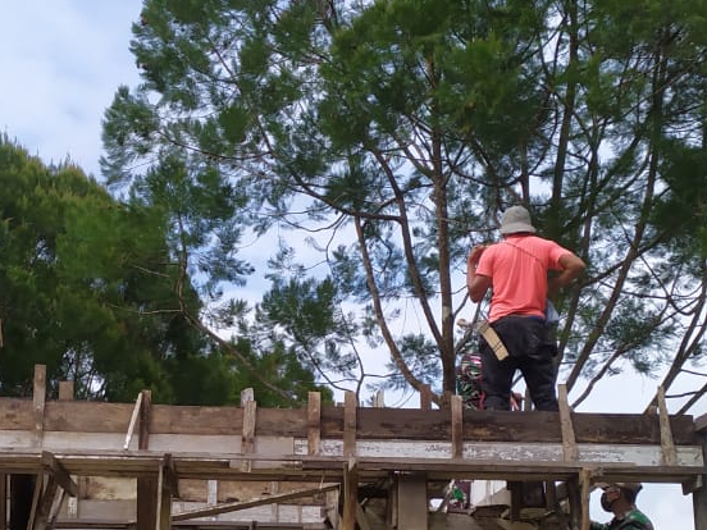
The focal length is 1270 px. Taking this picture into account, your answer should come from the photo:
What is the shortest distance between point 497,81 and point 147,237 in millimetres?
3592

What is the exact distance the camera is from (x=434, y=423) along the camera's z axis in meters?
7.11

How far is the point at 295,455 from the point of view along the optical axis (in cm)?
698

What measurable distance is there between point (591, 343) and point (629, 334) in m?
0.50

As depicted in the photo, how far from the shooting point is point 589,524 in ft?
24.3

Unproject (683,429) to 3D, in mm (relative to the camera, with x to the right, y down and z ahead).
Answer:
(1865, 942, 7358)

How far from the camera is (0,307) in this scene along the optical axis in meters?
13.0

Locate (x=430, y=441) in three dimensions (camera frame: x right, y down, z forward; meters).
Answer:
(0.43, 0.98, 7.07)

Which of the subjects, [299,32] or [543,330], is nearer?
[543,330]

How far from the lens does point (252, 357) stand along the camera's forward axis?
12.1 meters

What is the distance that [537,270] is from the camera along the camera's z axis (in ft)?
26.0

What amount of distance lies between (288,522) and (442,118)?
3586 mm

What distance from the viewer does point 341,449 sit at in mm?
7058

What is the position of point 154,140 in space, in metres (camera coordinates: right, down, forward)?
(-1.87, -1.17, 12.01)

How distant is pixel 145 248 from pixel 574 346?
397 centimetres

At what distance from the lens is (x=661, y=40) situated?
10661 mm

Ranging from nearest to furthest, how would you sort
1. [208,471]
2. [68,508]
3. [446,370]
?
[208,471]
[68,508]
[446,370]

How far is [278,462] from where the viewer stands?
6923mm

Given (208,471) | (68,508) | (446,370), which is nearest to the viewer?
(208,471)

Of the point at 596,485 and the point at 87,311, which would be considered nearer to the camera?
the point at 596,485

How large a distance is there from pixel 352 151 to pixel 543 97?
1.73 metres

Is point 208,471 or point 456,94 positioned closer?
point 208,471

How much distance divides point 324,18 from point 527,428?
218 inches
